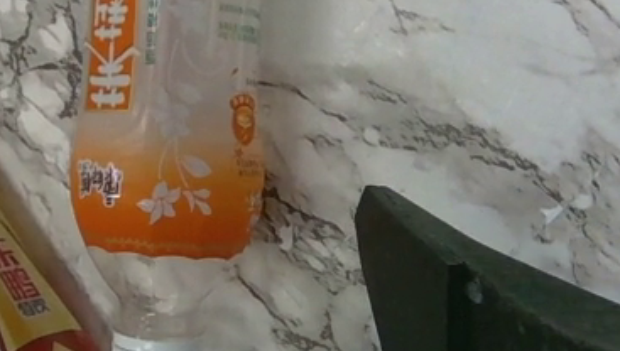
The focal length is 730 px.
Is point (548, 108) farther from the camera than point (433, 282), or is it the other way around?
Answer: point (548, 108)
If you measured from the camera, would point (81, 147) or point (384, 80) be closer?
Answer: point (81, 147)
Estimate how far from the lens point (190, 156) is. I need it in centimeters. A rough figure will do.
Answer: approximately 22 centimeters
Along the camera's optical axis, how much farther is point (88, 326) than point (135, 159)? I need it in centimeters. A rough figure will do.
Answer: approximately 8 centimeters
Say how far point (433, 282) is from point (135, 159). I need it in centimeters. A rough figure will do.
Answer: approximately 13 centimeters
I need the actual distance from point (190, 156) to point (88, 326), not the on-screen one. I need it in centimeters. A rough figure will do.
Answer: approximately 12 centimeters
